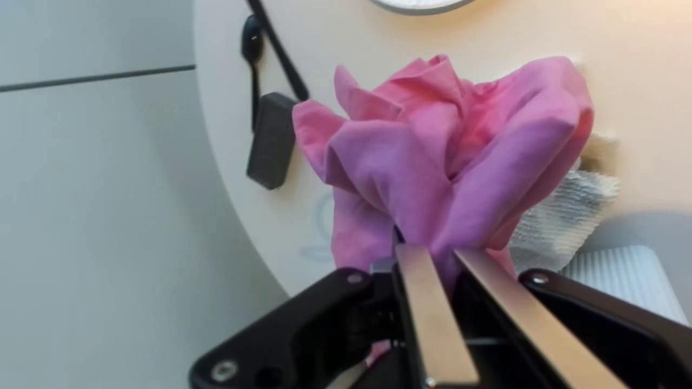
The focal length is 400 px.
Work out how far the pink cloth at (400, 156) is from the camera's viewpoint. I need it in cm.
14.6 centimeters
Identify the one closer to the camera: the basket at (627, 275) or the black spoon at (252, 40).
the basket
Need depth of the slim black utensil at (283, 54) from the camera. I need it in cm.
51.6 centimeters
please estimate depth for the spot at (198, 179)
I need it in cm.
85.2 centimeters
The pink cloth at (400, 156) is how far from the basket at (627, 275) (cm)?
30.5 centimeters
The dark grey block at (273, 140) or the pale cloth at (561, 210): which one is nearer the camera?
the pale cloth
Is the spot at (84, 342) or the spot at (597, 27) the nearer one?
the spot at (597, 27)
